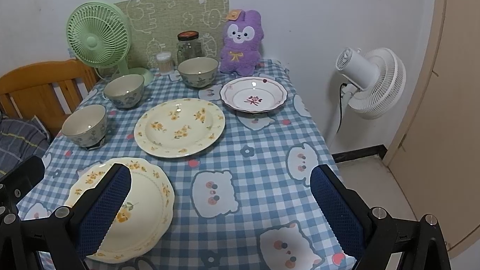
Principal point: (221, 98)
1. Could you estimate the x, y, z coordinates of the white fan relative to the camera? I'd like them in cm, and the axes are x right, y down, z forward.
[55.6, -10.6, 62.8]
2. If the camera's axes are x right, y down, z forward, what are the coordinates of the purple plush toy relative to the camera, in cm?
[6.4, -15.5, 67.8]
